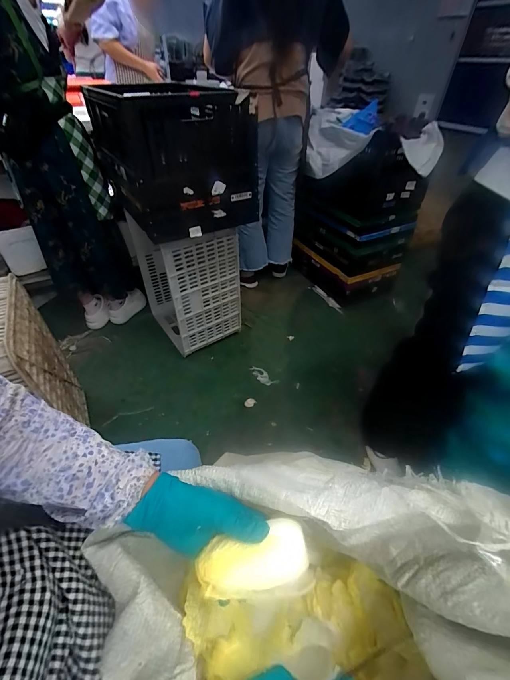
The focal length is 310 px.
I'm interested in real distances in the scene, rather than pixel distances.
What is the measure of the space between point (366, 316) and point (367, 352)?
403mm

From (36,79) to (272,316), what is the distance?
4.680 feet

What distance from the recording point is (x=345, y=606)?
1.478 ft

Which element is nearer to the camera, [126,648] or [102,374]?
[126,648]

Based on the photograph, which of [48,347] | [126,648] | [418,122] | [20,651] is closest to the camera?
[20,651]

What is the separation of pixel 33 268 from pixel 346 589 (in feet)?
6.603

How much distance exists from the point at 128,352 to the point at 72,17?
57.92 inches

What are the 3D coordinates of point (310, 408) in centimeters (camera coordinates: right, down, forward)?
(23.5, 28.7, 130.1)

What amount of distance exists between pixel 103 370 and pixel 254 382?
71.6 cm

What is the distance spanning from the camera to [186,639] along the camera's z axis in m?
0.328

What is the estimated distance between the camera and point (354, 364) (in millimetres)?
1481

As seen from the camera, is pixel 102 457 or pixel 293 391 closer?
pixel 102 457

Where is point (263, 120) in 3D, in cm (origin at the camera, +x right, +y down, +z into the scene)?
(4.5, -120.2, 168.9)

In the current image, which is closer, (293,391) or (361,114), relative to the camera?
(293,391)

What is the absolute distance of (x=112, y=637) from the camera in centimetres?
33.3

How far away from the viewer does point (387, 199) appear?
5.689 ft

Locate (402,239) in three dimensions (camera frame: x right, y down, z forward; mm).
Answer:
(932, -633, 1946)

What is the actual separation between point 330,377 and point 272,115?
4.821ft

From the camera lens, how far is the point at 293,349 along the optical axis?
5.550ft

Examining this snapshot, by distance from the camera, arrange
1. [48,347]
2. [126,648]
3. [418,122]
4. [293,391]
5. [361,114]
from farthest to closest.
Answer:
[361,114] > [418,122] > [293,391] > [48,347] > [126,648]

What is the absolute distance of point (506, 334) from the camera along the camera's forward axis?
1.984 ft

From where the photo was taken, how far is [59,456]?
317mm

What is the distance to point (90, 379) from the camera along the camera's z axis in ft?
4.639
